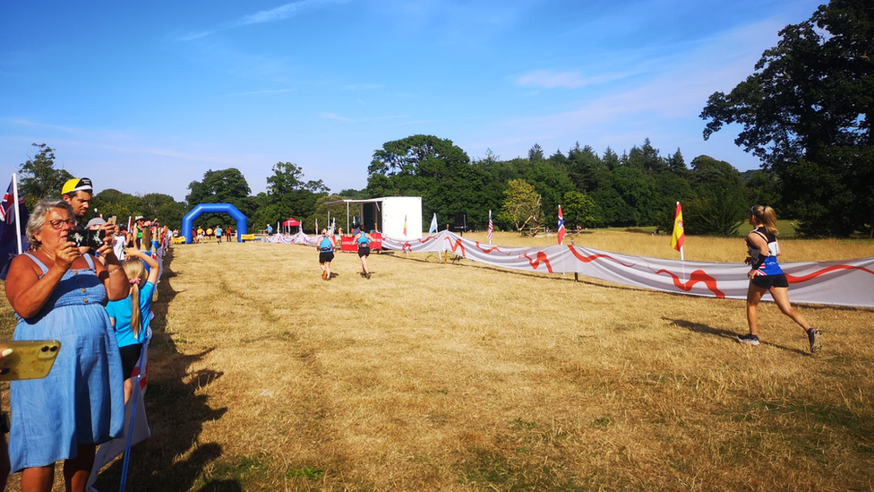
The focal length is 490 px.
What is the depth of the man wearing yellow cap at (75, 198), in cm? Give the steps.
Edge pixels: (79, 178), (79, 221)
Physical size ≈ 29.0 cm
Apparent size = 221 − 178 = 43 px
Distance = focal length × physical size ÷ apparent size = 490 × 29.0 ÷ 43 = 330.5 cm
